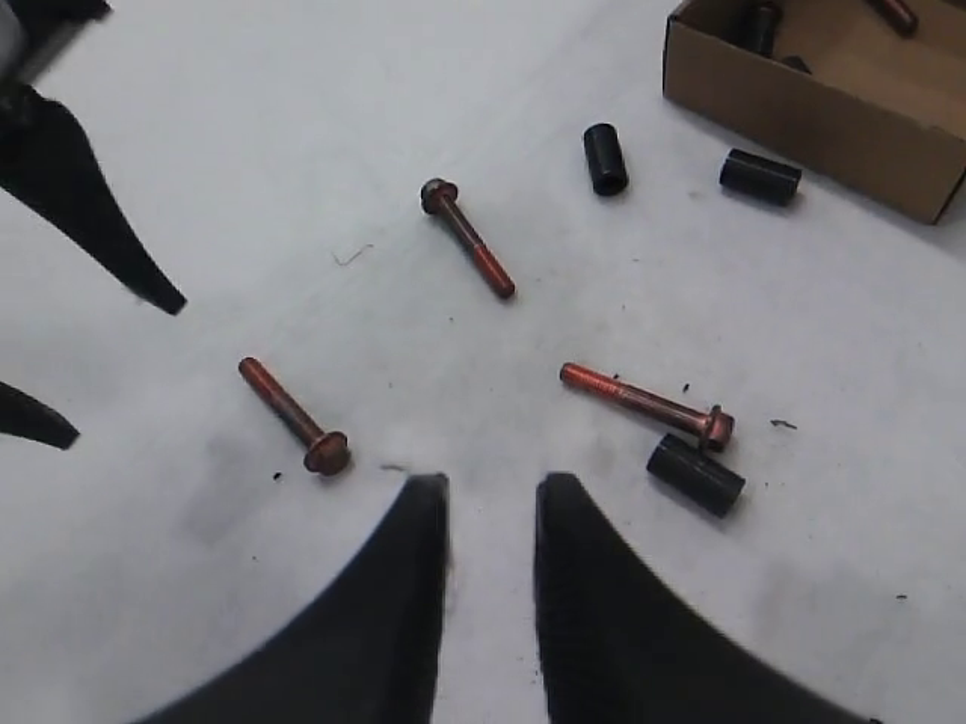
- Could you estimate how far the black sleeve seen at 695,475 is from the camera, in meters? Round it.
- Approximately 0.28 meters.
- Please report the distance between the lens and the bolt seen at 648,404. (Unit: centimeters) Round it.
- Approximately 31 centimeters.
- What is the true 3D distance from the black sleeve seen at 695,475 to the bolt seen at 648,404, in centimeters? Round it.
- Approximately 4 centimeters.
